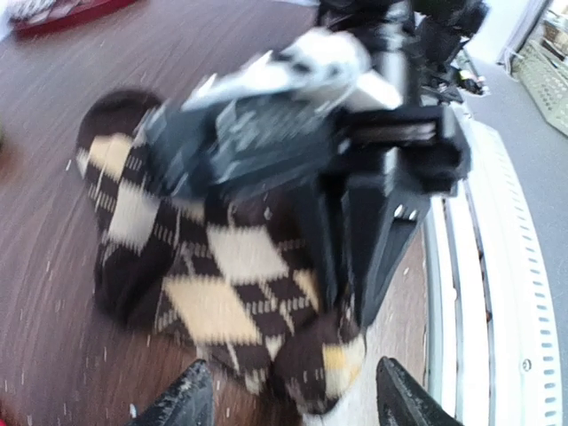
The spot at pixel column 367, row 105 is 94mm above the tabletop.
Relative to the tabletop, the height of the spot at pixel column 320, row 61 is 123mm.
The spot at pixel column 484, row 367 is 0mm above the tabletop.
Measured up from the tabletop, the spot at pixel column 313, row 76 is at 120mm.
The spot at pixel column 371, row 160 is 82mm above the tabletop.
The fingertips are 54mm off the tabletop.
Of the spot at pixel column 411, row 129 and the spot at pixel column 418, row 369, the spot at pixel column 411, row 129 is higher.
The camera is 160mm above the tabletop.
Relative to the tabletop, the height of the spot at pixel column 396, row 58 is 105mm.
